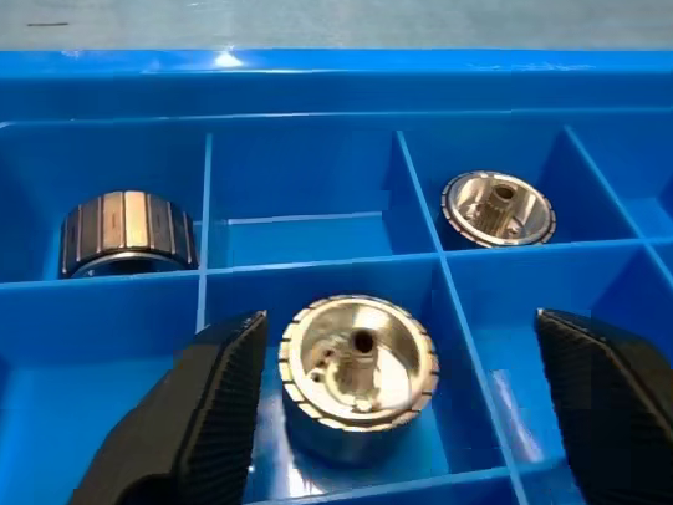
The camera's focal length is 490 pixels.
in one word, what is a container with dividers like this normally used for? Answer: storage
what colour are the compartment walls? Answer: blue
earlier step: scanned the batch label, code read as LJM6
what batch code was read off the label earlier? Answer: the batch code was LJM6.
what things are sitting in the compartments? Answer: three round metal parts
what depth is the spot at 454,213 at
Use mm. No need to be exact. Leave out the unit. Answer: 151
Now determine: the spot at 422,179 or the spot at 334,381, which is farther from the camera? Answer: spot at 422,179
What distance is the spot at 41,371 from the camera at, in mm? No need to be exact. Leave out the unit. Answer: 132
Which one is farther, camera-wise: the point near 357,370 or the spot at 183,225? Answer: spot at 183,225
